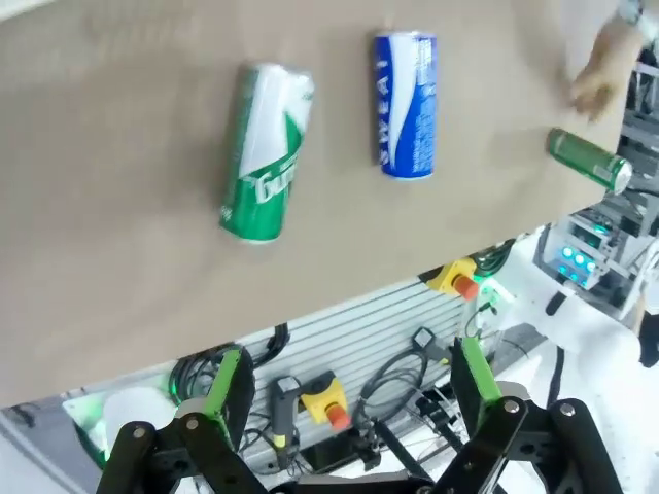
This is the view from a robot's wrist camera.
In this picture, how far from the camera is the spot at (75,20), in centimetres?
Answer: 17.9 centimetres, roughly.
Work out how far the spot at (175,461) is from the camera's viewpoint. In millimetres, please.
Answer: Its depth is about 87 millimetres.
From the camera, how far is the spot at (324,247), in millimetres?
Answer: The camera is 383 millimetres from the spot at (324,247).
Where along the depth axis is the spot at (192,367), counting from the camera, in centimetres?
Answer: It's about 51.5 centimetres away.
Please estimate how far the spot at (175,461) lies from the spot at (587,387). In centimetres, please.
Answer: 72.7 centimetres or so.
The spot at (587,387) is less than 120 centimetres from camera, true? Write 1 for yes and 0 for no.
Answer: 1
